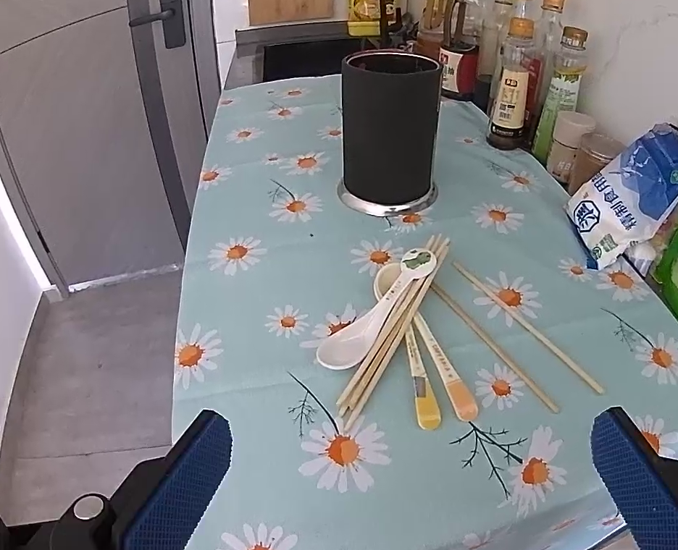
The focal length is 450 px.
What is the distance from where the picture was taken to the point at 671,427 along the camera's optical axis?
10.63 inches

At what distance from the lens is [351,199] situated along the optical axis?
0.52 metres

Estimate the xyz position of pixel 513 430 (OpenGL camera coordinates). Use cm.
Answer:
(12.5, -11.4, -29.3)

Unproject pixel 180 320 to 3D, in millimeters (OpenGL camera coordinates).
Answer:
(-149, -41, -397)

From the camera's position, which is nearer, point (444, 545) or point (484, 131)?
point (444, 545)

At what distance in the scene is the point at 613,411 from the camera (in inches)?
3.65

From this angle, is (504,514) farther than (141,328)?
No

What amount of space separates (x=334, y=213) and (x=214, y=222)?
0.463ft

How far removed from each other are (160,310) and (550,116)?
153.2 centimetres

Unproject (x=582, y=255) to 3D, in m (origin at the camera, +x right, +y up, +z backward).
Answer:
(0.261, 0.023, -0.432)

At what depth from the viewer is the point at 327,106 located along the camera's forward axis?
75.8 centimetres

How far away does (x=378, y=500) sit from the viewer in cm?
26.6

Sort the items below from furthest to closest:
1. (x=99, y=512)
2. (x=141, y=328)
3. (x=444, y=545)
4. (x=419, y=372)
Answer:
1. (x=141, y=328)
2. (x=419, y=372)
3. (x=444, y=545)
4. (x=99, y=512)

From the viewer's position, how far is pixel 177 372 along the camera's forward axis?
1.161ft

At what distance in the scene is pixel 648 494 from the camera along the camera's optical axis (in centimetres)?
6.7

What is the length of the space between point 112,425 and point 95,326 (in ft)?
1.61

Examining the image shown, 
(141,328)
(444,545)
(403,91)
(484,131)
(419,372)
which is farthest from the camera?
(141,328)

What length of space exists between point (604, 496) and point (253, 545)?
252 millimetres

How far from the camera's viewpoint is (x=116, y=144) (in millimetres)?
1396

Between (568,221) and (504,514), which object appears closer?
(504,514)

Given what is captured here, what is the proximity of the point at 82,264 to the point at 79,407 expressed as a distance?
0.63m

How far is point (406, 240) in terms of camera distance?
46.3cm

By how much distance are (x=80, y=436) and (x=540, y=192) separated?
4.912 ft
